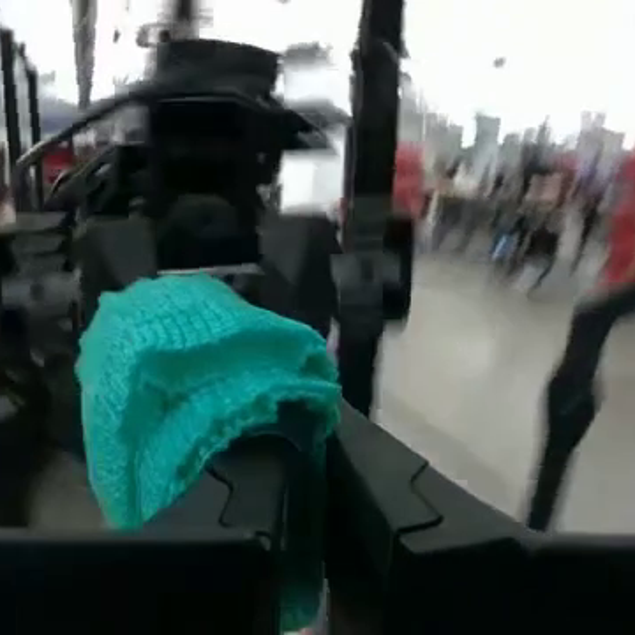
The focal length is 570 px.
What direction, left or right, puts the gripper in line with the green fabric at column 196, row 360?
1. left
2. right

1

